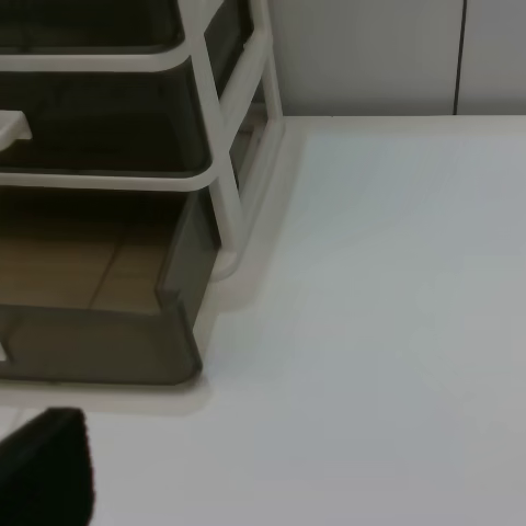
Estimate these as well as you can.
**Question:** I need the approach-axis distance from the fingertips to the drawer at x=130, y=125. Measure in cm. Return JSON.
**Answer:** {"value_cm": 35.1}

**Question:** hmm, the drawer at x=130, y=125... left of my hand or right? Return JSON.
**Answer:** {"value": "left"}

